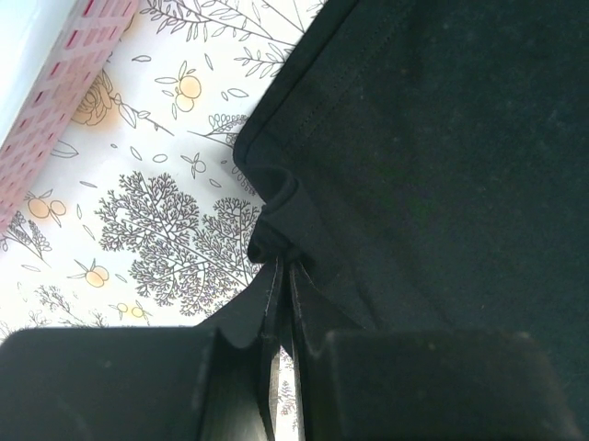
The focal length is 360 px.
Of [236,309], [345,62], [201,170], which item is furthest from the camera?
[201,170]

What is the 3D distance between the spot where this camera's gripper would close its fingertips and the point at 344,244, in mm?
46

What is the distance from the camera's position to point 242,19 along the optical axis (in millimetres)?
153

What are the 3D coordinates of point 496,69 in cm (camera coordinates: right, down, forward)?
(9.0, -6.6, 15.3)

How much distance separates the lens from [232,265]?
0.638 feet

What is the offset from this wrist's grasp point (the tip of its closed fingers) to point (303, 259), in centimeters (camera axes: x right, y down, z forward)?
(0.8, -0.3, 0.8)

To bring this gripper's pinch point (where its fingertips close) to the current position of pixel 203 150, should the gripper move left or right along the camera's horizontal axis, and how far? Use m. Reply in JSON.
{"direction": "left", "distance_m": 0.039}

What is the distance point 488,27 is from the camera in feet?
0.484

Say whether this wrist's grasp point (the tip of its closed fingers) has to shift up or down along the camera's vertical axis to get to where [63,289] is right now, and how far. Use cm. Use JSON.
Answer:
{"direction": "down", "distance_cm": 2.0}

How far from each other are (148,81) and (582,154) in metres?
0.201

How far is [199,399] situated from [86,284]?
0.656 ft

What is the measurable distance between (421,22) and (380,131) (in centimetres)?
4.7

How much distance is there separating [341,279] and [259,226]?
0.204 ft

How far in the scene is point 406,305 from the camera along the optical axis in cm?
19.3

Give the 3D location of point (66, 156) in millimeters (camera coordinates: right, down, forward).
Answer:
(-110, -34, 179)

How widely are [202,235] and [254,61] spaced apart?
0.089 m

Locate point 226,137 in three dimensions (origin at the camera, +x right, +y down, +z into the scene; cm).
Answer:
(-2.9, -4.1, 17.1)

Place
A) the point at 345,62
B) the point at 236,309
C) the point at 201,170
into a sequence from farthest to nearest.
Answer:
the point at 201,170 > the point at 345,62 > the point at 236,309

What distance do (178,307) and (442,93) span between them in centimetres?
17.5

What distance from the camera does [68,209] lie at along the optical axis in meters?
0.189

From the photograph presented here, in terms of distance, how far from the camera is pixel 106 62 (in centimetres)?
16.2

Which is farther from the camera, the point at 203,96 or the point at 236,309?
the point at 203,96

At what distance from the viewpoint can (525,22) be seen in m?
0.146

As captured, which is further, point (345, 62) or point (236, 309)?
point (345, 62)

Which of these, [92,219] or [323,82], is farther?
[92,219]

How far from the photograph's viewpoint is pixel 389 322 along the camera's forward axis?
0.643 ft

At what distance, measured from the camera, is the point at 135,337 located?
0.033 metres
